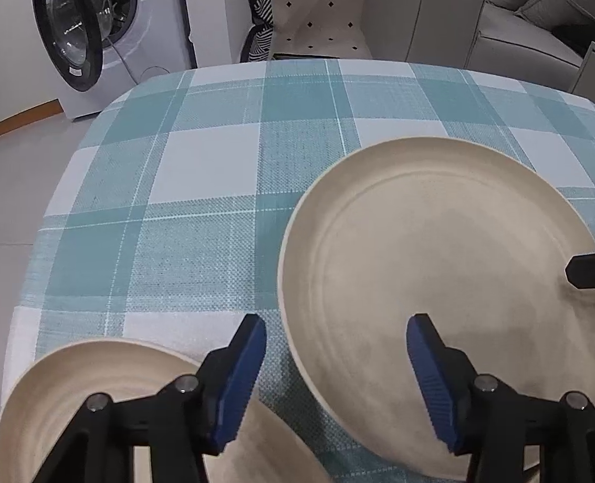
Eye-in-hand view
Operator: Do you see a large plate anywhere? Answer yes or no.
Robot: Yes.
